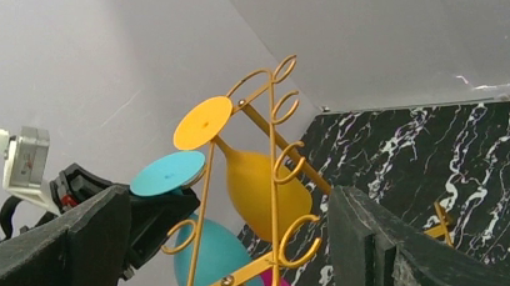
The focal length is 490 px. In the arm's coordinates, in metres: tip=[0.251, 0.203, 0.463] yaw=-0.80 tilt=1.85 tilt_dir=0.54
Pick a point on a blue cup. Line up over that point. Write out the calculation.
Blue cup: at (221, 254)
Going straight down, the gripper lands: below the image
Offset right in the image ≈ -0.162 m
Offset up in the image ≈ 0.238 m
Image right, in the arm's axes = (cos(yaw), sin(yaw)) = (cos(-0.80), sin(-0.80)) = (0.697, -0.717)
Image up, in the arm's axes = (-sin(yaw), cos(yaw)) = (0.717, 0.697)
Move = offset right · image right + offset up · image up = -0.162 · (0.697, -0.717) + 0.238 · (0.717, 0.697) = (0.058, 0.282) m
New position = tip + move = (0.251, 0.203) + (0.058, 0.282) = (0.309, 0.485) m
Length of the move = √(0.058² + 0.282²) = 0.288 m
Lined up before moving (within 0.02 m)? 0.288 ≥ 0.02, so no
